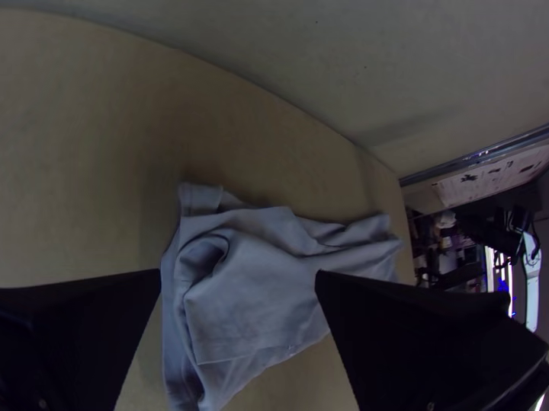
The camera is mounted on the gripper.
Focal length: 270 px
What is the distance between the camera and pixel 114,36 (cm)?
Roughly 21.5 centimetres.
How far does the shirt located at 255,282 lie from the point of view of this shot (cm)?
Roughly 26.6 centimetres.
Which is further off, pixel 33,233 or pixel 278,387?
Pixel 278,387.
